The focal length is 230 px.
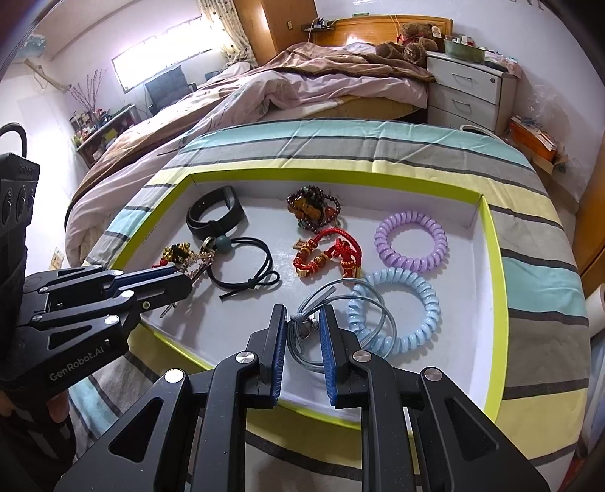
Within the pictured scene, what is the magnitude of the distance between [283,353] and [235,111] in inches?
28.04

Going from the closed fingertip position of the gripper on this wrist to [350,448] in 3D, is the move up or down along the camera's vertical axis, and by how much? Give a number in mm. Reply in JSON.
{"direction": "down", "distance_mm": 62}

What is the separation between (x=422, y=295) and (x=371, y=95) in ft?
3.11

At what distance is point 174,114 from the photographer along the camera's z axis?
1035 mm

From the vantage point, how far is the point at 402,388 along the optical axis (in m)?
0.07

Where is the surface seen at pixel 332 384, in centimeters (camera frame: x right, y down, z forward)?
(1.1, 4.5, 7.0)

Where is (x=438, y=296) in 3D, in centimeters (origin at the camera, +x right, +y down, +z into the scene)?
(8.5, 2.6, 12.4)

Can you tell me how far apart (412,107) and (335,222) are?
3.649ft

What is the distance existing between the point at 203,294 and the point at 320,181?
0.412 feet

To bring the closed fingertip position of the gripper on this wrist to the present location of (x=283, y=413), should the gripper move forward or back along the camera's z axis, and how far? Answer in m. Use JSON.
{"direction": "back", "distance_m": 0.025}

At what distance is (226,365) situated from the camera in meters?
0.07

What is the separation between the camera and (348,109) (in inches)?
30.52

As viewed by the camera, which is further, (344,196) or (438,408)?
(344,196)

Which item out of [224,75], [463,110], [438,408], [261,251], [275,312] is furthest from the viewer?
[224,75]

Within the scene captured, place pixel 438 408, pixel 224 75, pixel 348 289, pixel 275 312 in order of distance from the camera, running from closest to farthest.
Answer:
pixel 438 408 → pixel 275 312 → pixel 348 289 → pixel 224 75

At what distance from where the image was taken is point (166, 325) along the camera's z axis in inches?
5.90

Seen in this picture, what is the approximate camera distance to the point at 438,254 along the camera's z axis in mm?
133

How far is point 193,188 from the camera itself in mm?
233

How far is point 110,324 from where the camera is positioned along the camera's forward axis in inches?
3.01

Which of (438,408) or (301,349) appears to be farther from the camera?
(301,349)

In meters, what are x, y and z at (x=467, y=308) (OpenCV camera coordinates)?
(0.102, 0.033, 0.113)

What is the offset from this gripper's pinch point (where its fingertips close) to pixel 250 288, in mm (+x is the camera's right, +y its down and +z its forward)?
(-34, -13, 23)

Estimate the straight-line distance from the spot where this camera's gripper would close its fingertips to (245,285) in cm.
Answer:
4.6

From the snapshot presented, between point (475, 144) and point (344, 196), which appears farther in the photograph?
point (475, 144)

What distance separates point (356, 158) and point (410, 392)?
0.23 metres

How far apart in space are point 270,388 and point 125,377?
155 mm

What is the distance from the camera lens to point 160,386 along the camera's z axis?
0.189ft
